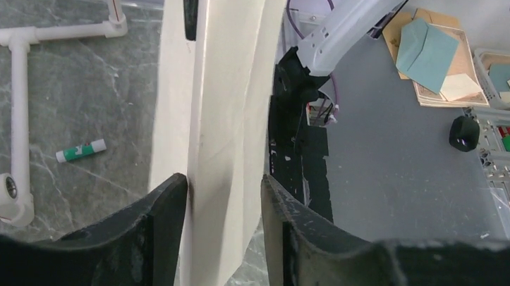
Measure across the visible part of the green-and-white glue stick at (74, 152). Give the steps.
True span: about 8.1 cm
Edge pixels: (57, 158), (104, 144)
Apparent span = sqrt((104 - 57)^2 + (158 - 144)^2) = 49 px
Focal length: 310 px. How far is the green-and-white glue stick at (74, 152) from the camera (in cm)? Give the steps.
Distance = focal length * true span / apparent span = 310 * 8.1 / 49 = 51.2 cm
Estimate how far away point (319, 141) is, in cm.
64.0
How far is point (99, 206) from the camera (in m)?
0.516
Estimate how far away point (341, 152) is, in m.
0.640
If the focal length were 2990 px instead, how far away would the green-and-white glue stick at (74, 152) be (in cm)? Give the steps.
Distance = focal length * true span / apparent span = 2990 * 8.1 / 49 = 494.3 cm
